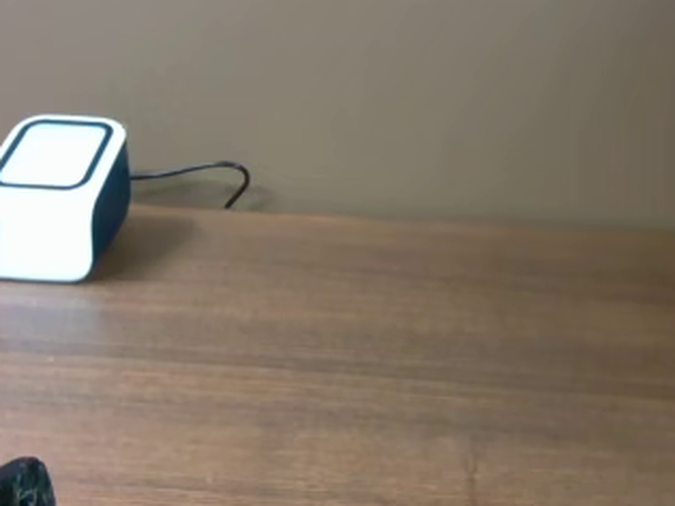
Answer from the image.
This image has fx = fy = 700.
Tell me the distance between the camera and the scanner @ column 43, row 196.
19.6 inches.

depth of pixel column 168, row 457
14.2 inches.

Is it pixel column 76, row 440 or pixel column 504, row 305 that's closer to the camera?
Pixel column 76, row 440.

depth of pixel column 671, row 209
24.3 inches.

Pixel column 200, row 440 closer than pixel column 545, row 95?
Yes.

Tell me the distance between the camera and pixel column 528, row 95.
22.9 inches.

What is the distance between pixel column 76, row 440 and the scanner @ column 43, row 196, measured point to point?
7.8 inches.

